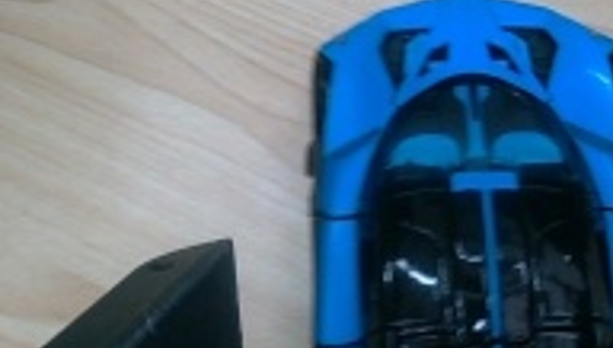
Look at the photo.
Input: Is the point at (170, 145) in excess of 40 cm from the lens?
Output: No
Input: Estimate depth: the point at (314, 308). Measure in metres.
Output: From where the picture was taken, the point at (314, 308) is about 0.126 m away.
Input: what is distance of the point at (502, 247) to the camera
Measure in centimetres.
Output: The distance from the camera to the point at (502, 247) is 11.8 cm.
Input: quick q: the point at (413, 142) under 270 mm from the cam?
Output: Yes
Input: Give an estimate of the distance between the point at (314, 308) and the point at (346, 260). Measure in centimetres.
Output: The distance of the point at (314, 308) from the point at (346, 260) is about 1.0 cm.
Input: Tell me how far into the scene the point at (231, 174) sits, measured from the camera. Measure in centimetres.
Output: The point at (231, 174) sits 16.8 cm from the camera.
